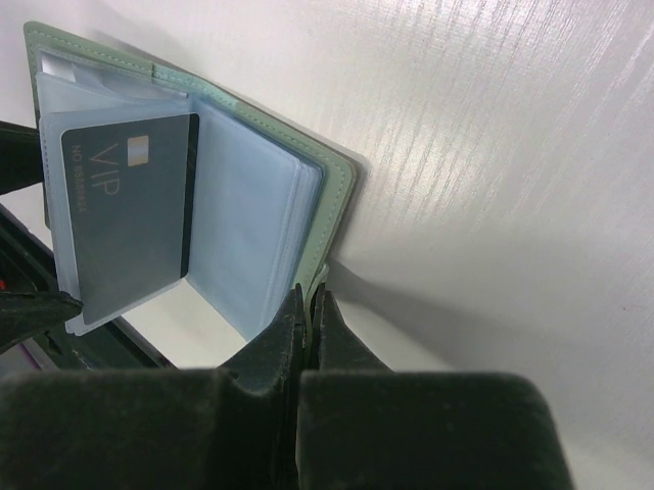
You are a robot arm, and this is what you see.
Straight-line distance, the surface at (240, 298) to the surface at (584, 466): 13.9 cm.
Straight-line distance, the surface at (409, 453) to the surface at (529, 267): 10.2 cm.
Straight-line distance, the surface at (437, 71) to the surface at (396, 238): 5.4 cm.
In this image, the depth of the surface at (437, 71) is roughly 11.3 cm.
The range from the camera to the surface at (240, 298) is 17.6 cm.
In this image, the depth of the surface at (110, 90) is roughly 14.6 cm.
